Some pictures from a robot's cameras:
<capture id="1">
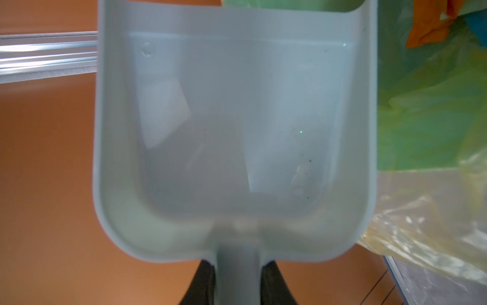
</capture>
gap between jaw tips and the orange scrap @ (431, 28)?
297 millimetres
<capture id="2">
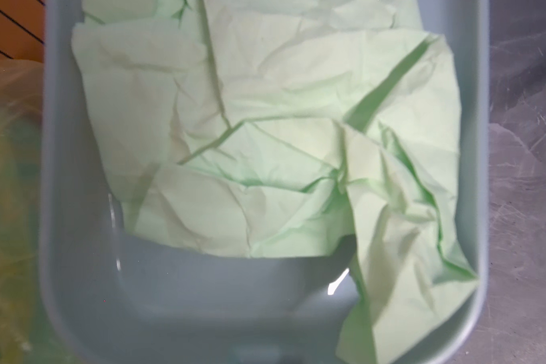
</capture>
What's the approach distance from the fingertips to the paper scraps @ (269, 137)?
17 millimetres
